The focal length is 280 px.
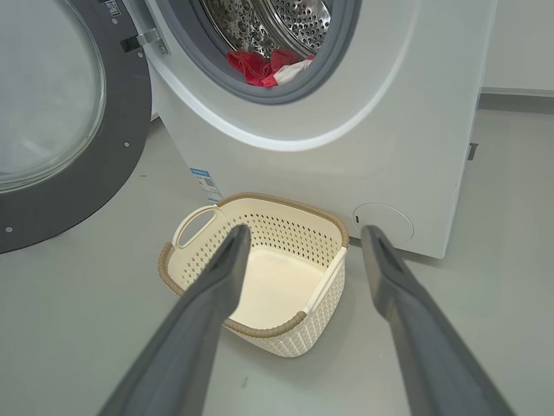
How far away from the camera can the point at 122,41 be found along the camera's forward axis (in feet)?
1.404

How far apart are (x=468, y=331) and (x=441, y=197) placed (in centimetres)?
19.6

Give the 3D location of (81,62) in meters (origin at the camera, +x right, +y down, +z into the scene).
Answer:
(-0.259, -0.192, 0.400)

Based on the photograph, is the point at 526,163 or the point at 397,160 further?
the point at 526,163

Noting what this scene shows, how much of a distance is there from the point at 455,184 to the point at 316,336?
28.8 cm

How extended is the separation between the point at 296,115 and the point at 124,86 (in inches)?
10.10

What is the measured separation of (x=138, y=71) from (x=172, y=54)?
65 mm

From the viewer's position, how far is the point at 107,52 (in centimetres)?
41.5

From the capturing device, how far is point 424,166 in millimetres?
360

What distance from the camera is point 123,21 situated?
1.395ft

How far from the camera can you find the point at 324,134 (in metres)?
0.416

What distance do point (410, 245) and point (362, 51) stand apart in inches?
12.14

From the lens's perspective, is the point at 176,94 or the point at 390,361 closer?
the point at 390,361

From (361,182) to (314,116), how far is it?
12.1 cm

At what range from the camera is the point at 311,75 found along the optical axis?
1.190ft

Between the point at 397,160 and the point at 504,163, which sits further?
the point at 504,163

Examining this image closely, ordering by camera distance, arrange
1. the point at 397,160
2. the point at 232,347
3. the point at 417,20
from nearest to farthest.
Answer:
the point at 417,20, the point at 397,160, the point at 232,347

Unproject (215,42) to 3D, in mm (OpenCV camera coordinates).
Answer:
(-98, -266, 483)

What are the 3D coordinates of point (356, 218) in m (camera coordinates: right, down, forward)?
(0.141, 0.018, 0.497)

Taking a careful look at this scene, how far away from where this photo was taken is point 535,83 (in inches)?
28.43

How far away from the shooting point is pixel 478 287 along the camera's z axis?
0.415m

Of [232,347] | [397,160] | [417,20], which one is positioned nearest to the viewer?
[417,20]

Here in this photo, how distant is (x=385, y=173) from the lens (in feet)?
1.313
